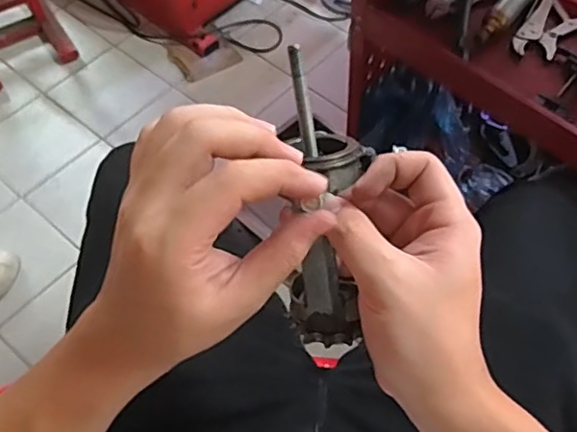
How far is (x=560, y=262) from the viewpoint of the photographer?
50.2cm

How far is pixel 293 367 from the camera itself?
20.05 inches

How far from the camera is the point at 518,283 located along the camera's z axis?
47.2 centimetres

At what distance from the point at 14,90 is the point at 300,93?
1.256 m

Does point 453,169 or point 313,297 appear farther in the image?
point 453,169

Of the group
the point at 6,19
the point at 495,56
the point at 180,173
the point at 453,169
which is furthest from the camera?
the point at 6,19

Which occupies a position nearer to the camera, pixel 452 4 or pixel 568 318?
pixel 568 318

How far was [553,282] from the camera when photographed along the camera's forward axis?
1.603 feet

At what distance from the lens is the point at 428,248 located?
0.875ft

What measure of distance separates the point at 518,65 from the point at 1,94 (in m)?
1.080

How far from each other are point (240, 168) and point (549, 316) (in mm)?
347

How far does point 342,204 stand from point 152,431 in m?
0.292

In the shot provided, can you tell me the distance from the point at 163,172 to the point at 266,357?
311 mm

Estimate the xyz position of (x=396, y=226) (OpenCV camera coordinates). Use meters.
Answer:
(0.054, 0.005, 0.292)

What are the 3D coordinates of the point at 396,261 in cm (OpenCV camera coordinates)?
(4.8, 2.0, 25.8)

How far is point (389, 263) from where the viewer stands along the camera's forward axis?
257mm

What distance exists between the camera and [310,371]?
0.501 m

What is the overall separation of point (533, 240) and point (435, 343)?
0.975 feet

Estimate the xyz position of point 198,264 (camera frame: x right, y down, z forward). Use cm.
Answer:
(-3.7, 2.0, 24.8)

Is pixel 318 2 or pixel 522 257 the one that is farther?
pixel 318 2

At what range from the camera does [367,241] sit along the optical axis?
10.41 inches

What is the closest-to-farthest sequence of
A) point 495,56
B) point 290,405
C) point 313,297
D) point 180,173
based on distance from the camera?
point 180,173 → point 313,297 → point 290,405 → point 495,56

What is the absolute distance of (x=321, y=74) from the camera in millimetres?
1302
